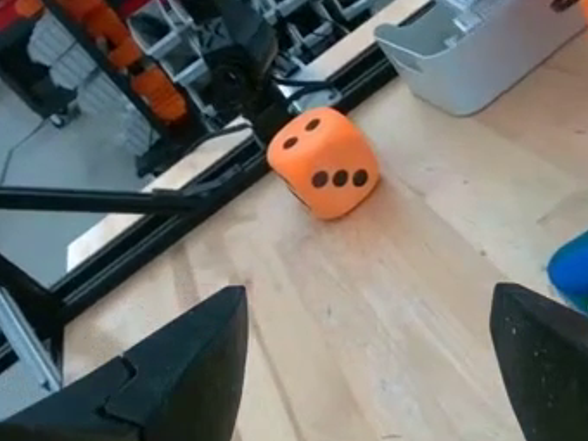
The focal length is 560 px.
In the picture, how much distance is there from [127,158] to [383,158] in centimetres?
269.0

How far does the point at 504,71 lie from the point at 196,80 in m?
1.831

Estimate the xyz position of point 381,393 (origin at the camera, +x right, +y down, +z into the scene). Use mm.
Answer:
(62, 122, 393)

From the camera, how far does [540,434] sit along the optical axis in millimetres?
86

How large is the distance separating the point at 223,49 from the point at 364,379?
362 millimetres

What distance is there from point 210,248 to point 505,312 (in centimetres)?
55.4

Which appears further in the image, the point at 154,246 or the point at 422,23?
the point at 154,246

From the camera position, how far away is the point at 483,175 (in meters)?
0.482

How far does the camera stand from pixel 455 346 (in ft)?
1.264

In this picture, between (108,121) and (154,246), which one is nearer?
(154,246)

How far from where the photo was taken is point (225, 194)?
67.6cm

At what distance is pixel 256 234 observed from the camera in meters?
0.606

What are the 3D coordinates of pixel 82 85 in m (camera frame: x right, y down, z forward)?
(-0.969, -0.619, 2.578)

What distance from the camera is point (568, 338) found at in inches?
3.07

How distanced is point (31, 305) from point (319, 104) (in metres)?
0.412

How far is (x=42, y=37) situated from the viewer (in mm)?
2456

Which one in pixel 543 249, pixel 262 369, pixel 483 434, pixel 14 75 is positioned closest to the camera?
pixel 483 434

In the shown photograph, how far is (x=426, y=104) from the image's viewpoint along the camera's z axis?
0.598m

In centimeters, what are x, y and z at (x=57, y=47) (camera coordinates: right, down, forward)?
(-103.3, -75.9, 246.2)

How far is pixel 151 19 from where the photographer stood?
2.152 m

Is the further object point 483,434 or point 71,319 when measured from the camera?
point 71,319

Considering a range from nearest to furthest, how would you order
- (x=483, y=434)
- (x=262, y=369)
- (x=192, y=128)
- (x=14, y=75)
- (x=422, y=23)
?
(x=483, y=434) < (x=262, y=369) < (x=422, y=23) < (x=192, y=128) < (x=14, y=75)

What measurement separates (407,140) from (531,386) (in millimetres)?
503
